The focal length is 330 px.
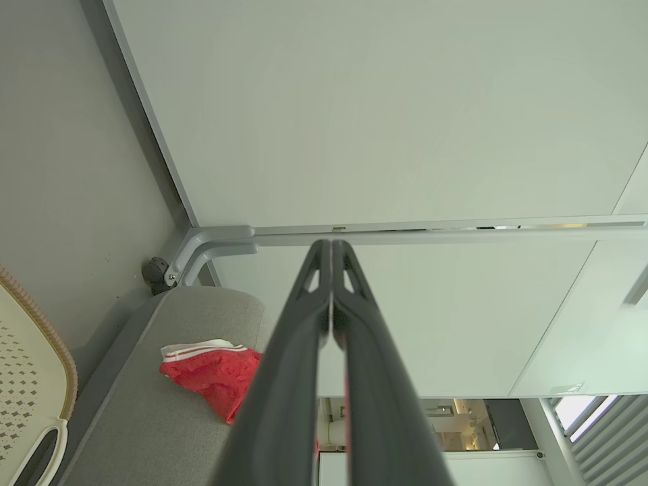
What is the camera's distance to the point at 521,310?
1.131m

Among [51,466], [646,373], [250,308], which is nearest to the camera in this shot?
[51,466]

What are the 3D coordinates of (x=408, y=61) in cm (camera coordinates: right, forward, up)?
(16.6, 63.5, 35.8)

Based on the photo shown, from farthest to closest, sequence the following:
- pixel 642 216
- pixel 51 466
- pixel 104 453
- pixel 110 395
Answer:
pixel 642 216 > pixel 110 395 > pixel 104 453 > pixel 51 466

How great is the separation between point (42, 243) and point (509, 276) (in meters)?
1.160

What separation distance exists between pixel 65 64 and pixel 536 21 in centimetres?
86.3

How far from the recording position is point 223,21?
0.600 meters

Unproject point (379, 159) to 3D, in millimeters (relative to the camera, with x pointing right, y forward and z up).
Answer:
(132, 780, 199)

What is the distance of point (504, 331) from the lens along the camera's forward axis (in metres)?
1.205

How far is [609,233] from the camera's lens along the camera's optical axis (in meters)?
0.885

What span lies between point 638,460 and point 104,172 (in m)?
3.539

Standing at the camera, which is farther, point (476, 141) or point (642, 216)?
point (642, 216)

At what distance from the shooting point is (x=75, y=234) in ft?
1.969

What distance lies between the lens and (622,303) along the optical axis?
3.564ft

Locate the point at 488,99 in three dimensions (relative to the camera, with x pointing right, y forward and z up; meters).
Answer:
(0.343, 0.675, 0.299)

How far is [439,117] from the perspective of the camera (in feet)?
2.320

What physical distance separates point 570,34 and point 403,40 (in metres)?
0.308

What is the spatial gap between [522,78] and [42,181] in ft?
2.967

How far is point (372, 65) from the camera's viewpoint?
64.3cm

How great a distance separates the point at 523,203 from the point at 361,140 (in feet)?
1.502

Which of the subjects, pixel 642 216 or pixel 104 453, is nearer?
pixel 104 453

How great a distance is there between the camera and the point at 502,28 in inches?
23.09
